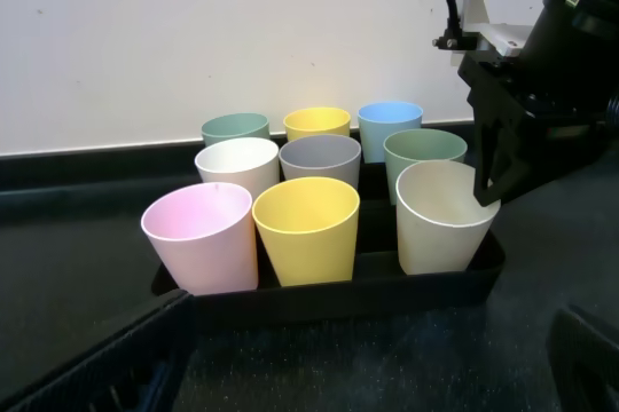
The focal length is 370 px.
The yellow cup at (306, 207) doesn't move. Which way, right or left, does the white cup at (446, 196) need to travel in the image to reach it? left
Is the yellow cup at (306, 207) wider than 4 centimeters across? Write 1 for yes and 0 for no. 1
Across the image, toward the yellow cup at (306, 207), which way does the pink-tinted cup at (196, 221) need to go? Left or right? right
